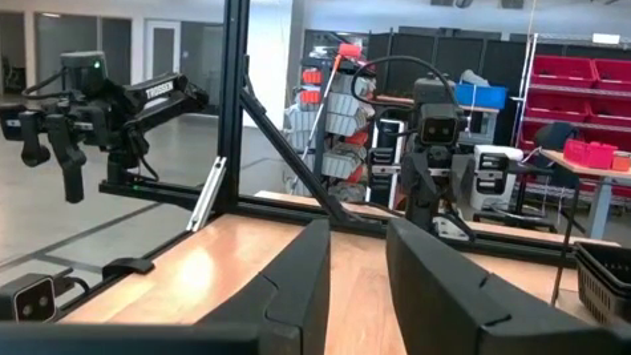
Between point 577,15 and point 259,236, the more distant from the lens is point 577,15.
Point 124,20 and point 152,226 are 9ft apart.
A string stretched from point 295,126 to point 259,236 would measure 7ft.
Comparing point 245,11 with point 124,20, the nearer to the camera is point 245,11.
